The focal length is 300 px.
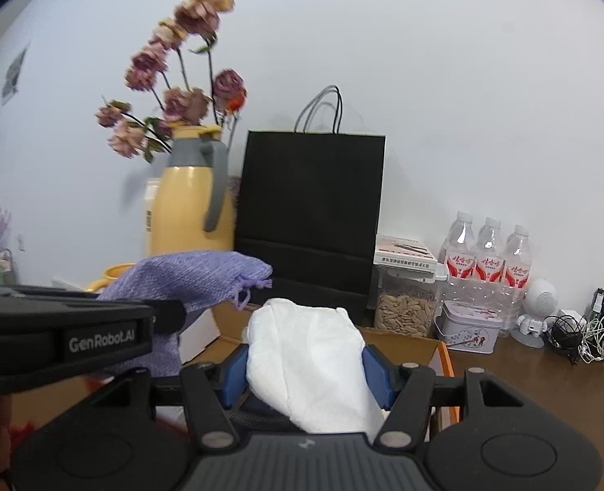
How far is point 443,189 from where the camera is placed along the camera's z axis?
54.0 cm

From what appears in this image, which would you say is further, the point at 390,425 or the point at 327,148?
the point at 327,148

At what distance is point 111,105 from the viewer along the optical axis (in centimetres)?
52.2

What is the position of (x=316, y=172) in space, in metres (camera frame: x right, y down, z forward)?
(0.024, -0.123, 0.499)

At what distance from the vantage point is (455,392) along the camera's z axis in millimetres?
81

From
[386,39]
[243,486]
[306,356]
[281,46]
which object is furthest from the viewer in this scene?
[281,46]

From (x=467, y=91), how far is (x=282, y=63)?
392mm

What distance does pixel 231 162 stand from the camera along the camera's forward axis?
64.4 centimetres

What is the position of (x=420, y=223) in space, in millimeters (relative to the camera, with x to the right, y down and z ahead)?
(232, -47, 564)

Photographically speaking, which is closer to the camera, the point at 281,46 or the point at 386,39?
the point at 386,39

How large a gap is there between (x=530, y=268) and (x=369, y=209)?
1.265ft

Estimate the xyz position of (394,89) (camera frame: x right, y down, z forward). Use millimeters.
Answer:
(181, -318, 532)

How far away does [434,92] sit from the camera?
50.9 cm

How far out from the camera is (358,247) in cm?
48.7

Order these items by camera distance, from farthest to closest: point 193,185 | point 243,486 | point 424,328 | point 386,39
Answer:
point 386,39
point 424,328
point 193,185
point 243,486

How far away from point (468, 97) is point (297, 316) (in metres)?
0.583

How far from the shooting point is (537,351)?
431mm

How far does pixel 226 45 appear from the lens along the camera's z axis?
608 millimetres

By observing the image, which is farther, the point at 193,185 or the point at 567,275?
the point at 567,275

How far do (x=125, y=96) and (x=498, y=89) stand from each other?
37.83 inches

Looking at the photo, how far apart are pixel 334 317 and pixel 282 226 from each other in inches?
14.78

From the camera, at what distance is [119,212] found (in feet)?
2.550

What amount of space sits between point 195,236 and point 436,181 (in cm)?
44.5
